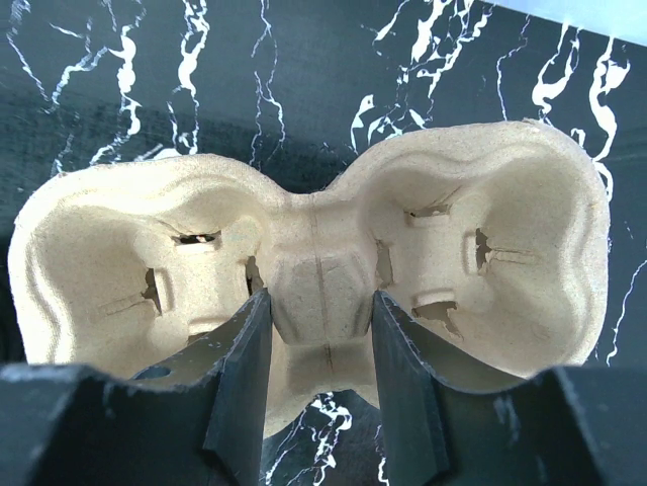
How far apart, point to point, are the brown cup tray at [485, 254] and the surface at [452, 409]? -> Straight line: 5.7 inches.
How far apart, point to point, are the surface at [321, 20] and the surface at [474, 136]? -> Straight line: 5.8 inches.
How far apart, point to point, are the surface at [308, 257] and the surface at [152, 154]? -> Straight line: 5.8 inches.
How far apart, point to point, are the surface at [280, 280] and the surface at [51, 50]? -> Straight line: 7.9 inches.
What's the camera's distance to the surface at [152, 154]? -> The depth is 9.0 inches.
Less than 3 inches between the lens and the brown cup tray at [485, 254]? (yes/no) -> No.
